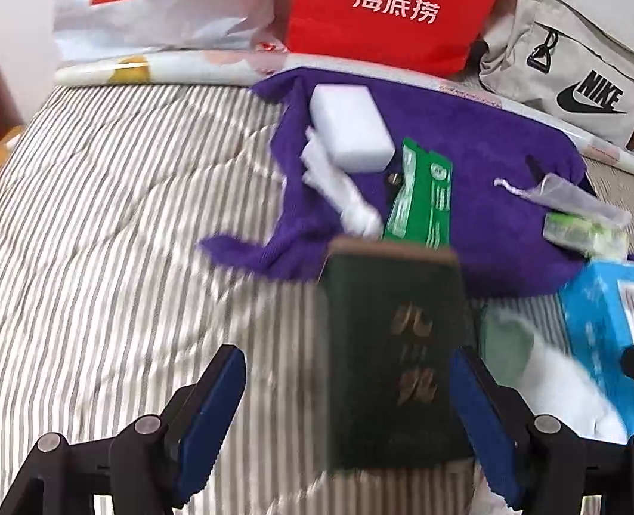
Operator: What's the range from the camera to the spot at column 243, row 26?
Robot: 31.9 centimetres
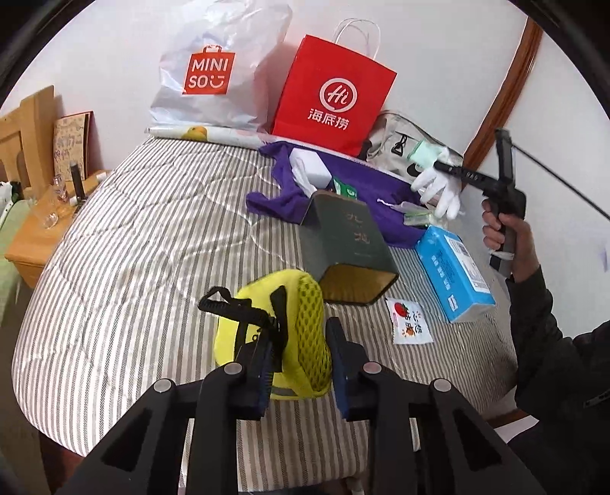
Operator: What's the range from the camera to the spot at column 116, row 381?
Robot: 12.1 centimetres
